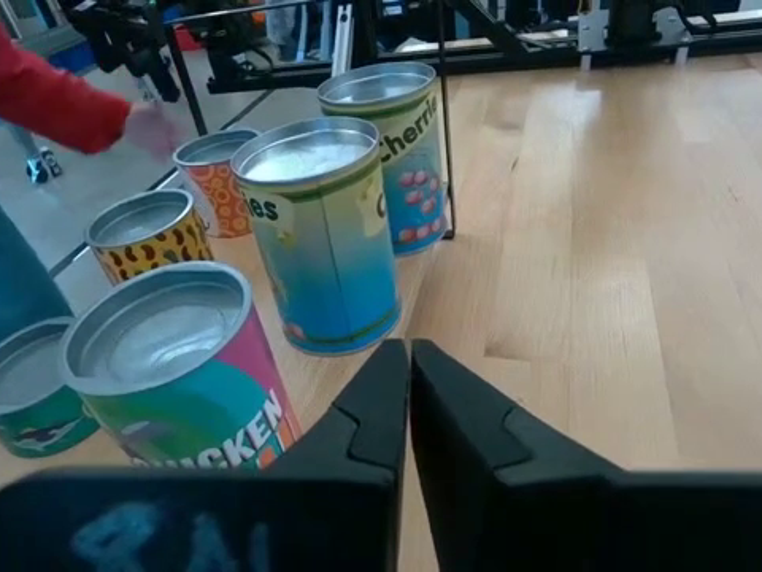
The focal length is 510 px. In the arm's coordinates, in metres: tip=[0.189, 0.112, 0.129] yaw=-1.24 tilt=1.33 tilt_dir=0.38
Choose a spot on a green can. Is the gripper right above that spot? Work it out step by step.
Green can: at (16, 396)
Where the gripper would land: below the picture
Offset right in the picture ≈ -0.190 m
Offset up in the picture ≈ 0.088 m
Picture right, in the arm's axes = (cos(yaw), sin(yaw)) = (cos(-1.24), sin(-1.24)) = (0.325, -0.946)
Picture up, in the arm's axes = (-sin(yaw), cos(yaw)) = (0.946, 0.325)
Move = offset right · picture right + offset up · picture up = -0.190 · (0.325, -0.946) + 0.088 · (0.946, 0.325) = (0.021, 0.208) m
Goal = tip + move = (0.189, 0.112) + (0.021, 0.208) = (0.210, 0.320) m
Length of the move = √(0.021² + 0.208²) = 0.209 m
Lined up (within 0.02 m)? 0.209 ≥ 0.02, so no
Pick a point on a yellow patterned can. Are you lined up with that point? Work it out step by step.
Yellow patterned can: at (148, 232)
Where the gripper would land: below the picture
Offset right in the picture ≈ -0.138 m
Offset up in the picture ≈ 0.175 m
Picture right, in the arm's axes = (cos(yaw), sin(yaw)) = (cos(-1.24), sin(-1.24)) = (0.325, -0.946)
Picture up, in the arm's axes = (-sin(yaw), cos(yaw)) = (0.946, 0.325)
Move = offset right · picture right + offset up · picture up = -0.138 · (0.325, -0.946) + 0.175 · (0.946, 0.325) = (0.121, 0.187) m
Goal = tip + move = (0.189, 0.112) + (0.121, 0.187) = (0.310, 0.299) m
Length of the move = √(0.121² + 0.187²) = 0.223 m
Lined up (within 0.02 m)? 0.223 ≥ 0.02, so no
